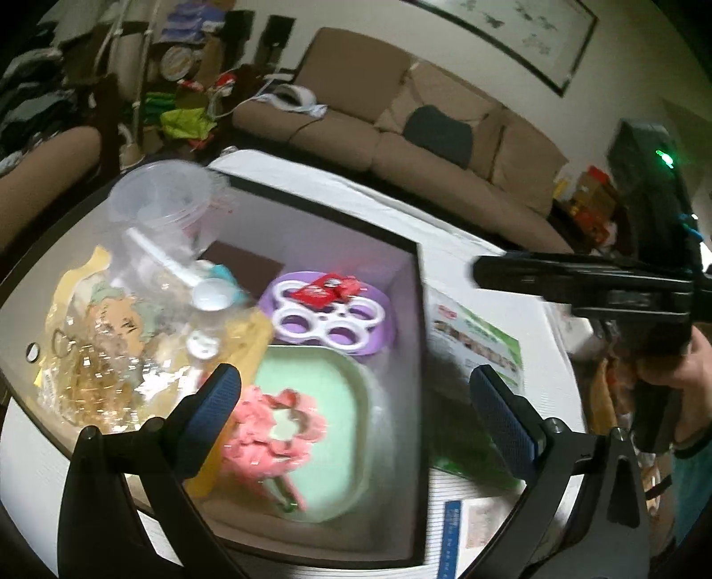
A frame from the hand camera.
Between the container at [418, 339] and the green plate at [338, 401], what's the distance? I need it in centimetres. 7.5 centimetres
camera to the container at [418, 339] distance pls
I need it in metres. 0.201 metres
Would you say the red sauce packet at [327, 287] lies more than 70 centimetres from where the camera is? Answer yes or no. no
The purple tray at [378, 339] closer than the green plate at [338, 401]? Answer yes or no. no
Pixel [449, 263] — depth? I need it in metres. 0.503 metres
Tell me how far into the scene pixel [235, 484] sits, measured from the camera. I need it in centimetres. 13.5 centimetres
